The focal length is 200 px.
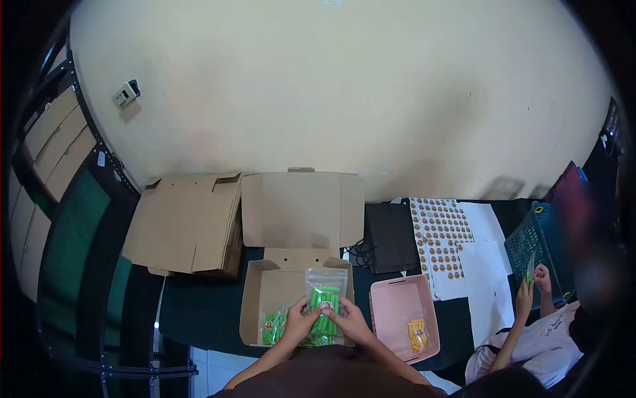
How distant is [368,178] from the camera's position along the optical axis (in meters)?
0.808

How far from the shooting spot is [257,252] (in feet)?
2.551

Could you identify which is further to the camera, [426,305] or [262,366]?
[426,305]

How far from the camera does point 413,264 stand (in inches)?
28.41

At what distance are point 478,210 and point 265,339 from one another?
1245 millimetres

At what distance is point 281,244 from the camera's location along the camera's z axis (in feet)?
2.591

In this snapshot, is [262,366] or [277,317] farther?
[277,317]

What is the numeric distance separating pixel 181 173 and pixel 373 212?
33.67 inches

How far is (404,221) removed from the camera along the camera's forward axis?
855mm

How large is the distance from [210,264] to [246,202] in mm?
313

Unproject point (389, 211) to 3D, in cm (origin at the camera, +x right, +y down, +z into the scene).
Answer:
(31.0, 4.3, 89.1)

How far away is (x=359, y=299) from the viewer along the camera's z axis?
667mm

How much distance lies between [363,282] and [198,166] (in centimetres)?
77.8

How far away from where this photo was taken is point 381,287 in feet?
2.147

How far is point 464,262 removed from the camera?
0.723m

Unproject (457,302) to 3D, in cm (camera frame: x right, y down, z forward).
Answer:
(55.5, 40.9, 61.2)

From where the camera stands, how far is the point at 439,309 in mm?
602

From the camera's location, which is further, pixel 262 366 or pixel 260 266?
pixel 260 266

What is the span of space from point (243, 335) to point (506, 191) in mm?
1579

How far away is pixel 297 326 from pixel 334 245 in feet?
1.444

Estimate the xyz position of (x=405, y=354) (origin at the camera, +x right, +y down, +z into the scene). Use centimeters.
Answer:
(30.1, 54.3, 52.8)
